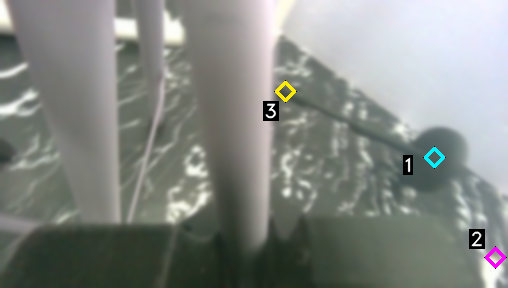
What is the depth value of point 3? Approximately 45.3cm
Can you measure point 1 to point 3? Approximately 26.2cm
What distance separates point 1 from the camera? Approximately 40.9cm
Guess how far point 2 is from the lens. Approximately 44.8cm
